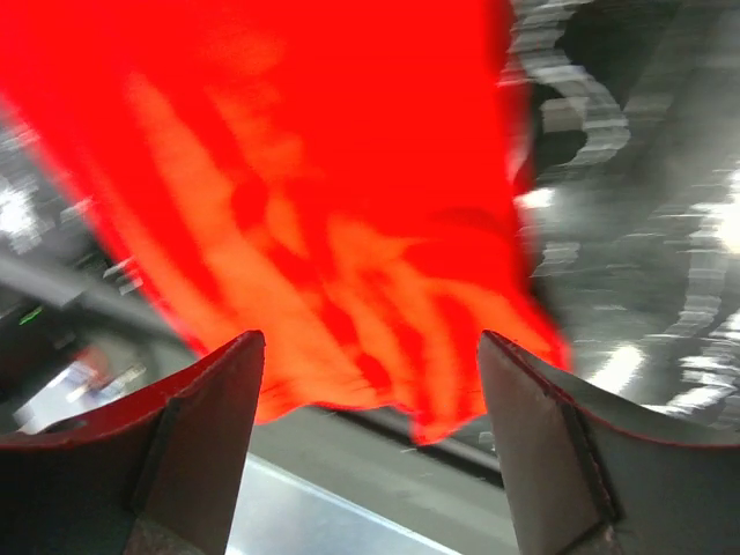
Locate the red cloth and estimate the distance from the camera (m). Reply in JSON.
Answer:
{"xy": [290, 174], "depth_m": 0.201}

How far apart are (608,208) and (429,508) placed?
0.279 meters

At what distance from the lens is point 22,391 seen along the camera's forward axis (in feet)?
1.135

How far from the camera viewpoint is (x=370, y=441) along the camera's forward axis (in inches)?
12.86

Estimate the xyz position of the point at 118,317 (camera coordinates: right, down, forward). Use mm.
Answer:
(-197, 27, 345)

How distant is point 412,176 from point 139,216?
0.165 meters

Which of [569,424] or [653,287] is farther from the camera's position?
[653,287]

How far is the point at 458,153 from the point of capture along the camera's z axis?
0.171 meters

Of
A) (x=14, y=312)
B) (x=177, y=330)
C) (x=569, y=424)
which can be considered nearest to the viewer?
(x=569, y=424)

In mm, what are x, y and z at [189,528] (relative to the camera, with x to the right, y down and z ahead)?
(-37, 50, 90)

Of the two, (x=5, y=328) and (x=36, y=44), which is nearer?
(x=36, y=44)

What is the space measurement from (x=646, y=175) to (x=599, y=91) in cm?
3.4

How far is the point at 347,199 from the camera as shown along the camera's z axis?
7.80 inches

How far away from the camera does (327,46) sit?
0.162 m

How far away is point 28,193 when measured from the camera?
0.287 metres

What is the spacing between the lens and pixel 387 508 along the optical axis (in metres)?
0.377

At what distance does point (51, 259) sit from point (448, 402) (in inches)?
11.77

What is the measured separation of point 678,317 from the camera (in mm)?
184
